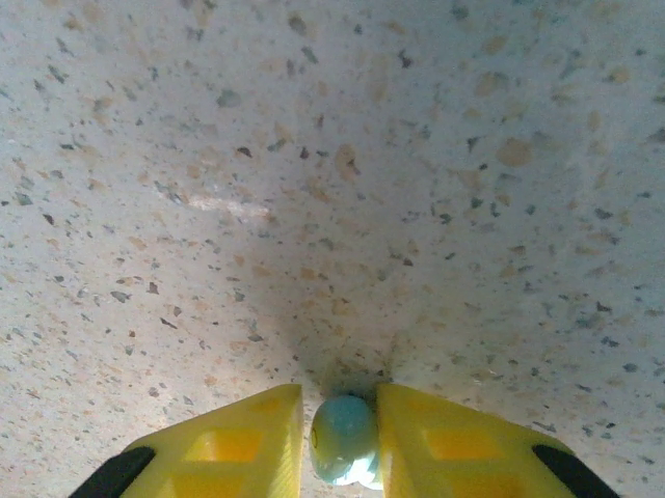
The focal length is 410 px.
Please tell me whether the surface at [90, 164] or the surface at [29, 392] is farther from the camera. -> The surface at [29, 392].
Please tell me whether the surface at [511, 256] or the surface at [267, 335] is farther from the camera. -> The surface at [267, 335].
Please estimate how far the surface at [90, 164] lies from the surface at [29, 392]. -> 9.2 centimetres.
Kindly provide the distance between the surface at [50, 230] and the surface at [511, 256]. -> 8.9 centimetres.
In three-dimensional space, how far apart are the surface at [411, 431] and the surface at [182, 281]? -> 5.3 centimetres.
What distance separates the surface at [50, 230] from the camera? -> 8.3 centimetres.
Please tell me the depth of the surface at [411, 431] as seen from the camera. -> 6.8 centimetres.
